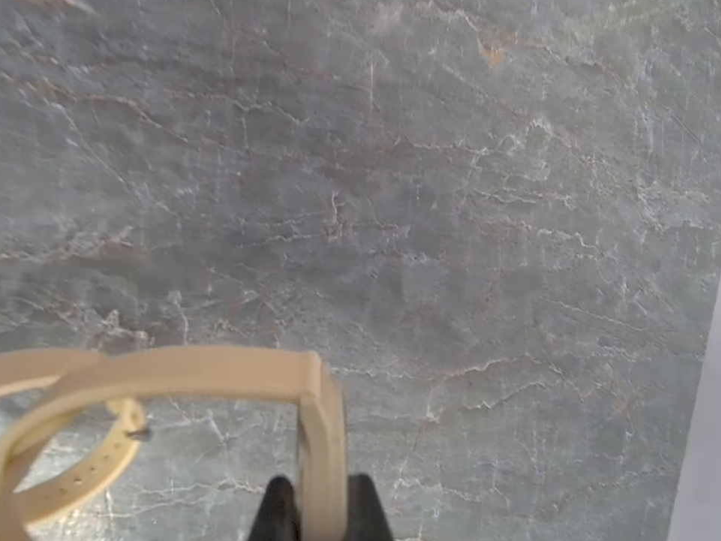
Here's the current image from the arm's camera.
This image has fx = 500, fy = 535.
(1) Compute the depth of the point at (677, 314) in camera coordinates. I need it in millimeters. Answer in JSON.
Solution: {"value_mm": 435}
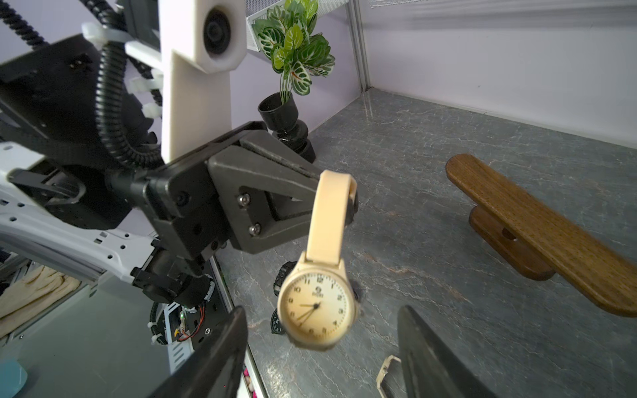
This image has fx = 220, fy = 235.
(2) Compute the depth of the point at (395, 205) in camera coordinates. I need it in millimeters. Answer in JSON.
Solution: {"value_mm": 465}
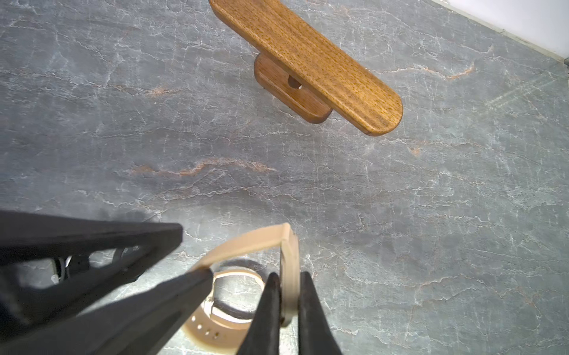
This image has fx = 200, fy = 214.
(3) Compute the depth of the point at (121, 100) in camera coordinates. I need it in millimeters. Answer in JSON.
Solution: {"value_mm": 258}
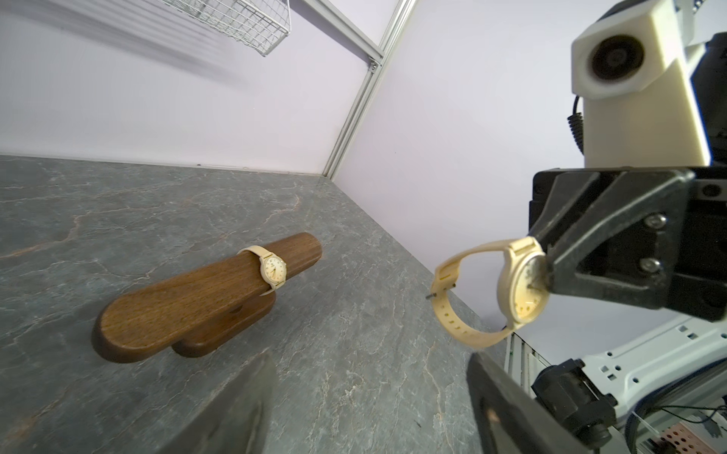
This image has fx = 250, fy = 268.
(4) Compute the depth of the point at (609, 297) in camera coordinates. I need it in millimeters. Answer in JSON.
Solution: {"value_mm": 105}
